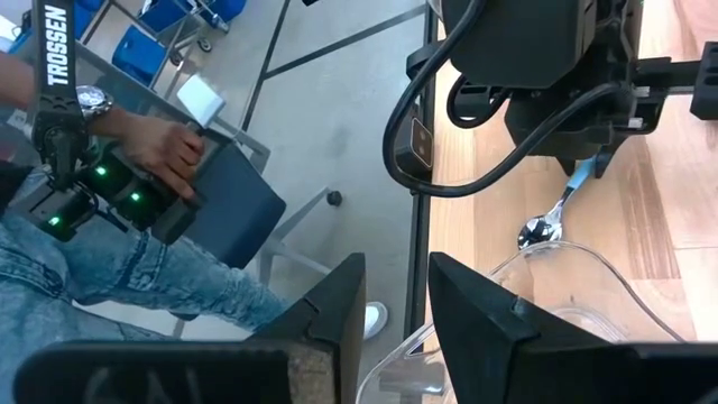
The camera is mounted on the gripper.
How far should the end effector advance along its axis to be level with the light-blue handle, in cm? 20.0 cm.
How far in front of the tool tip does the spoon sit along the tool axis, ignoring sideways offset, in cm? 18.1 cm.
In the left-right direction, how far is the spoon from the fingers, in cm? Right by 14.1 cm.
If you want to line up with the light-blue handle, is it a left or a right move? Right.
